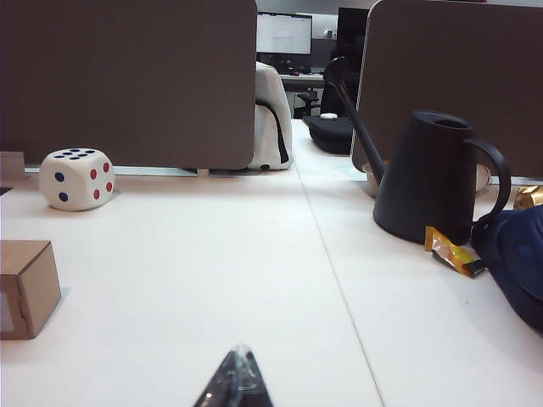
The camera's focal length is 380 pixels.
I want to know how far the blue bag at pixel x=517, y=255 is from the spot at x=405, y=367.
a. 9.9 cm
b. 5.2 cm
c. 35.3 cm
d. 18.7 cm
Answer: d. 18.7 cm
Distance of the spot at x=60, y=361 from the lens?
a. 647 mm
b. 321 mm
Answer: b. 321 mm
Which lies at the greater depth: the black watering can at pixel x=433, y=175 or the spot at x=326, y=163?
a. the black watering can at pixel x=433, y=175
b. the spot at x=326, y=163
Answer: b. the spot at x=326, y=163
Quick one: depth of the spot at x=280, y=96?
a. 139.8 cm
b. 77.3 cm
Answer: b. 77.3 cm
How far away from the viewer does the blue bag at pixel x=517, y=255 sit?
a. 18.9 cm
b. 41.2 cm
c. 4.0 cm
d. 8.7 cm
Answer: b. 41.2 cm
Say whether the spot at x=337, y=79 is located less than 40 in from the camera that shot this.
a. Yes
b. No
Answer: a. Yes
